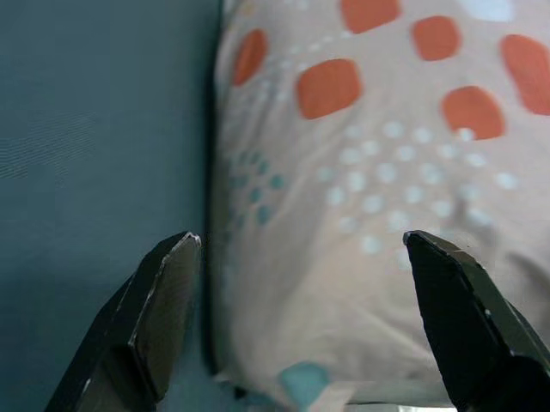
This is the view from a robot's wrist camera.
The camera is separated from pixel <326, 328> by 24.4 cm.
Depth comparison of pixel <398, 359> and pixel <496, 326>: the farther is pixel <398, 359>.
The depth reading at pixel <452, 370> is 8.2 cm.
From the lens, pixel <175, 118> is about 32.7 cm away.
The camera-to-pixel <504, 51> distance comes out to 28.5 cm.
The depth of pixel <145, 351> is 7.3 cm.
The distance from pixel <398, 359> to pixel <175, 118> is 27.4 cm.
